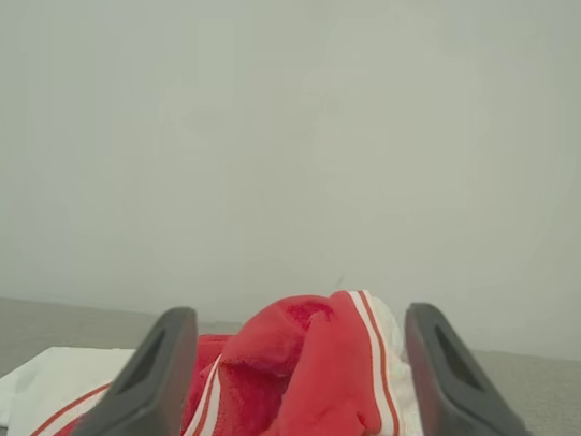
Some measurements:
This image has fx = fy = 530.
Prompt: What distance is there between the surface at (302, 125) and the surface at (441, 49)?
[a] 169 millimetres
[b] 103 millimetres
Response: a

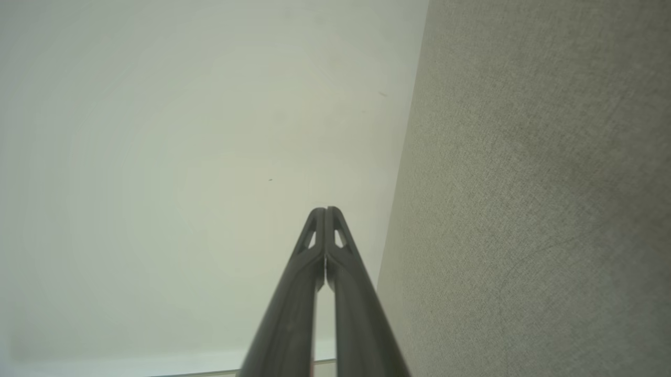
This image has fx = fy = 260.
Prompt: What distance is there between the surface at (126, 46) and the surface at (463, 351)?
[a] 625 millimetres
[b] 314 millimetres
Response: a

